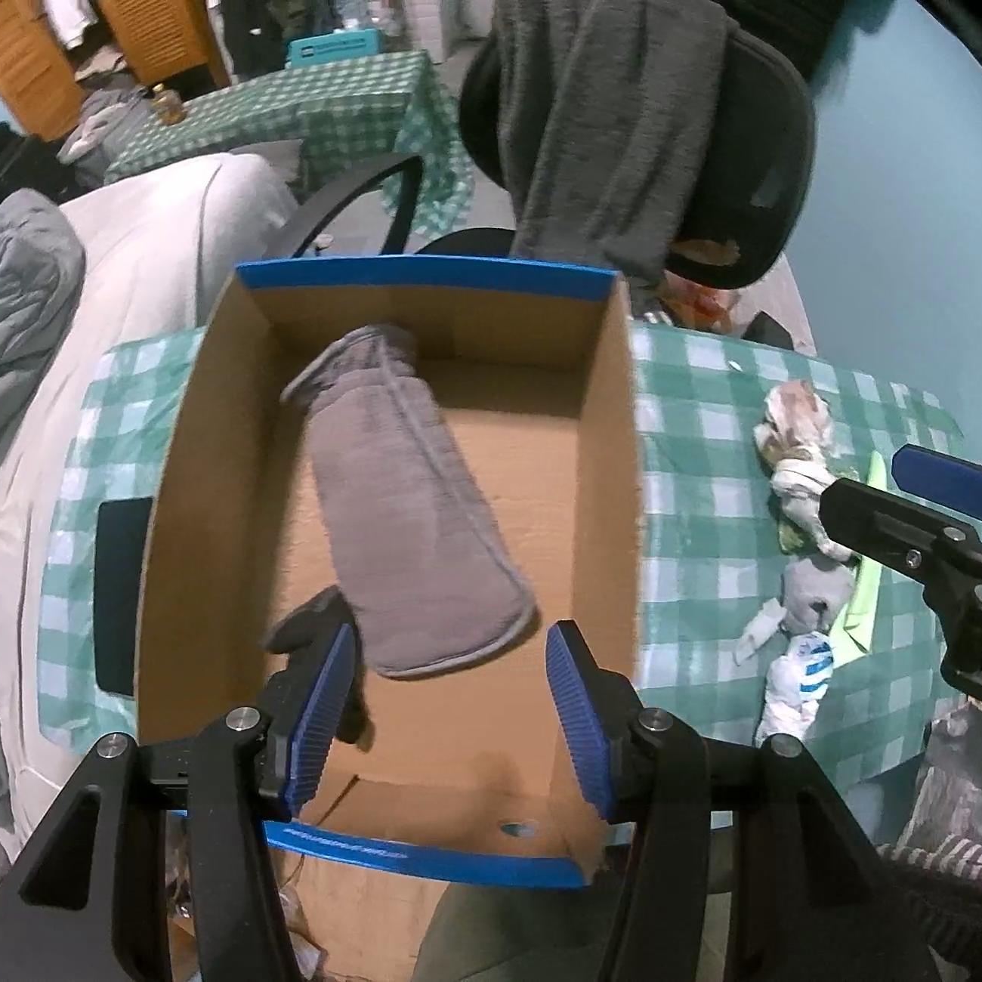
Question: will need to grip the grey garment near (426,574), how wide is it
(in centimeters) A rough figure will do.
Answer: That'd be about 9cm.

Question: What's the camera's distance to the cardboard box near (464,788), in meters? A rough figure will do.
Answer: The camera is 0.27m from the cardboard box near (464,788).

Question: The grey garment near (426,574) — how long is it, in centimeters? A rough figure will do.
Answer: close to 21cm

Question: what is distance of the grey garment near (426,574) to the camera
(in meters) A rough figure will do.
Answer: Maybe 0.26m.

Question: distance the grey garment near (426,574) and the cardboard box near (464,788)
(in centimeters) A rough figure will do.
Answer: About 15cm, straight-line.

